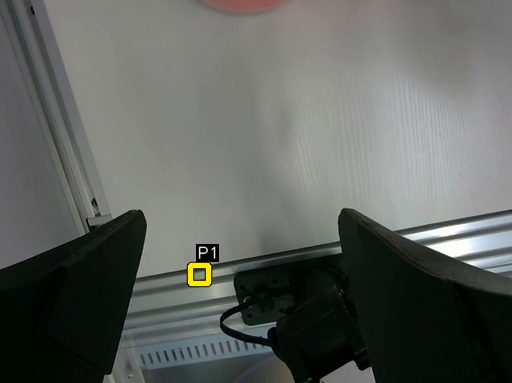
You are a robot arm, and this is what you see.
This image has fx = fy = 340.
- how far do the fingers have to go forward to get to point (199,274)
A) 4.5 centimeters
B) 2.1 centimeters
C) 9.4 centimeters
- C) 9.4 centimeters
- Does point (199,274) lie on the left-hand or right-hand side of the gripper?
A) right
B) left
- B) left
